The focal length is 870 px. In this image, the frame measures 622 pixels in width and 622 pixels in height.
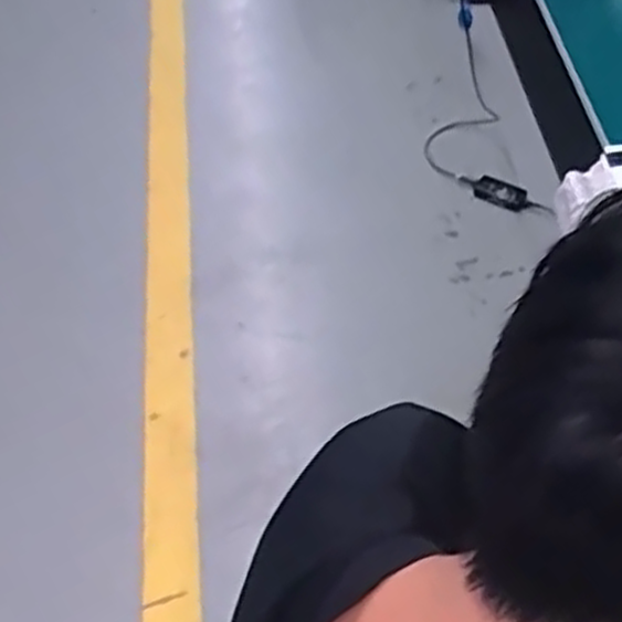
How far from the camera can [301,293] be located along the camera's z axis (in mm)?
1897

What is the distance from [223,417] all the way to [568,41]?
971mm

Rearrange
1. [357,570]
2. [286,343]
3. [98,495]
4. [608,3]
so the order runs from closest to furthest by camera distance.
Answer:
[357,570]
[608,3]
[98,495]
[286,343]

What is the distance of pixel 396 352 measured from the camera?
185.5cm

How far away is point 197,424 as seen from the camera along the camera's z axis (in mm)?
1754

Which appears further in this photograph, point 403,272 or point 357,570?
point 403,272

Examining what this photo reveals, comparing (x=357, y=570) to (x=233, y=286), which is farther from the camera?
(x=233, y=286)

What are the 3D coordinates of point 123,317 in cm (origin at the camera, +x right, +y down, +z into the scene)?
(-35.7, 1.5, 170.5)

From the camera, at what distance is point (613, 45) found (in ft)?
3.90

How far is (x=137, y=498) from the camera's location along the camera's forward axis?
1.60m

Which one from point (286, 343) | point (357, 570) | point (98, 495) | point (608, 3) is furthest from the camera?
point (286, 343)

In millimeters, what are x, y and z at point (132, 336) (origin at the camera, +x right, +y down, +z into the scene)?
(-338, 51, 1689)

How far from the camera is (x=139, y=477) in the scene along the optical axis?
1600 millimetres

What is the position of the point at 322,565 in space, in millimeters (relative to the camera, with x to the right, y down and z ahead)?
(6, 130, 439)

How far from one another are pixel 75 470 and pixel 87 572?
189mm

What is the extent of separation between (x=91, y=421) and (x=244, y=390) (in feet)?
1.01

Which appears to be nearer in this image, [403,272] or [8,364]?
[8,364]

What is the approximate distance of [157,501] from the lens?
5.593 ft

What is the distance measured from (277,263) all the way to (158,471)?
51.9 centimetres

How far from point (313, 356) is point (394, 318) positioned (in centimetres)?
19.5

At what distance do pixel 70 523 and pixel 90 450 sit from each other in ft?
0.44

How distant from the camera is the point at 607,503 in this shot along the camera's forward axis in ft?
0.88

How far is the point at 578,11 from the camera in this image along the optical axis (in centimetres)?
120.5
